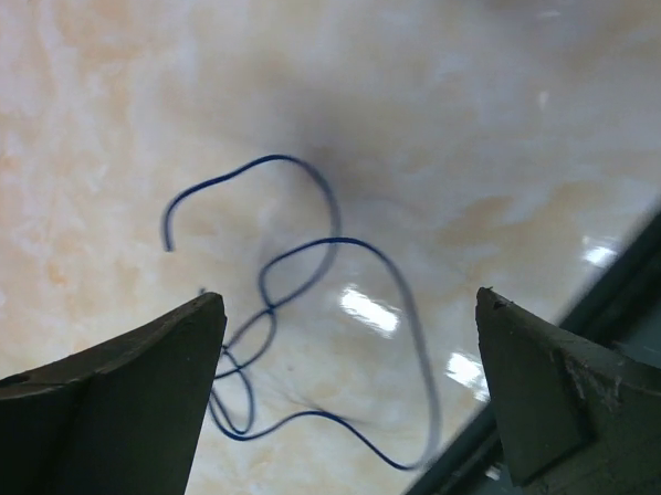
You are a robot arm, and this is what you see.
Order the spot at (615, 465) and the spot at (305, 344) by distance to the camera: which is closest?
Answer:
The spot at (615, 465)
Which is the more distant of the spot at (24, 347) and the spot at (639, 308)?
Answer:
The spot at (24, 347)
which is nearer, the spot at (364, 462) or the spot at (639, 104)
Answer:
The spot at (639, 104)
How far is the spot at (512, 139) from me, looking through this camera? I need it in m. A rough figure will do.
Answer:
Around 0.14 m
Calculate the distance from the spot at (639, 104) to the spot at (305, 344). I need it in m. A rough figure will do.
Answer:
Around 0.15 m
